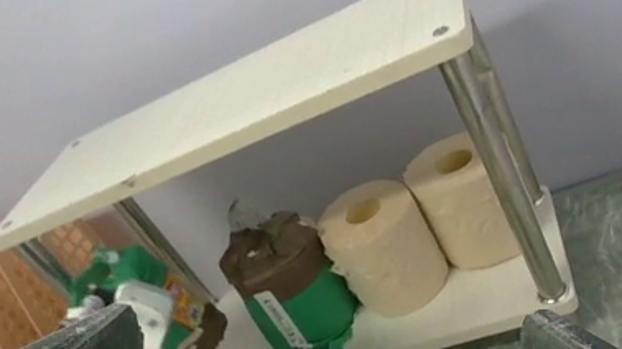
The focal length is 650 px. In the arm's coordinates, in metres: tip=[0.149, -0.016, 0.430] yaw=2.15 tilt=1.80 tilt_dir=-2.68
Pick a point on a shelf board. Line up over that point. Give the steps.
Shelf board: at (405, 28)
Spot straight below the gripper: below the picture
Gap right in the picture ~ 0.009 m
Gap up in the picture ~ 0.408 m
Picture right, in the arm's axes = (cos(yaw), sin(yaw)) = (cos(2.15), sin(2.15)) = (-0.547, 0.837)
Picture up, in the arm's axes = (-sin(yaw), cos(yaw)) = (-0.837, -0.547)
Move = gap right * picture right + gap up * picture up = 0.009 * (-0.547, 0.837) + 0.408 * (-0.837, -0.547) = (-0.346, -0.216) m
Target = tip + move = (0.149, -0.016) + (-0.346, -0.216) = (-0.197, -0.232) m
Distance to move = sqrt((-0.346)**2 + (-0.216)**2) = 0.408 m
Lined up to begin with (within 0.02 m)? 0.408 >= 0.02, so no
